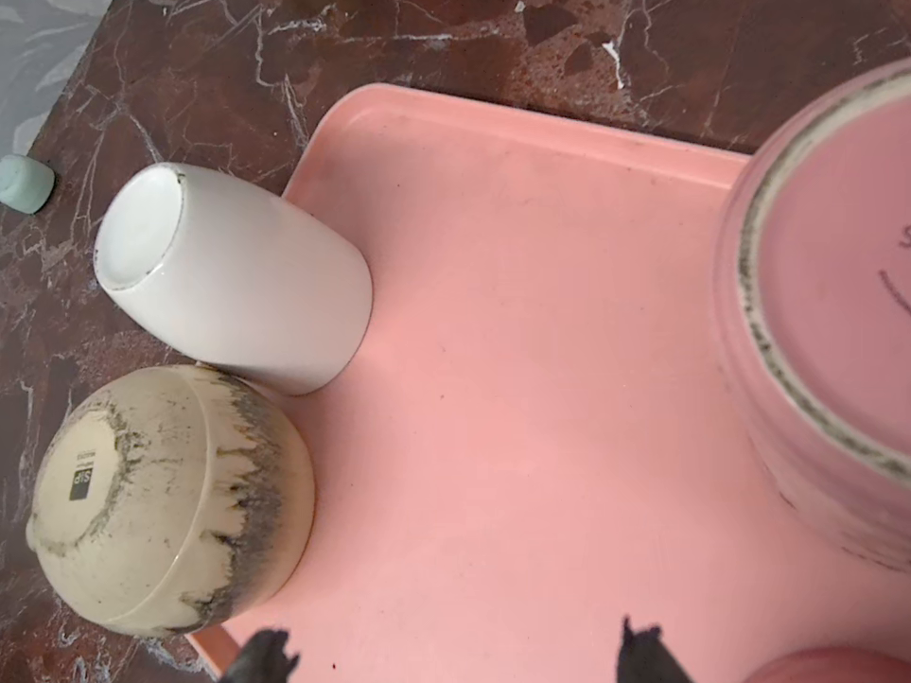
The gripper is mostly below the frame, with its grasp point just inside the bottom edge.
Prompt: Project the fingertip-to-white cup vector onto the approach axis: how long is it? Roughly is fine.
Response: 16 centimeters

Prompt: How far must the end effector move forward until its tips are level with the pink tray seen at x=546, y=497? Roughly is fine.
Response: 12 centimeters

Prompt: Camera view: the pink tray left or right of the gripper?
Response: Right

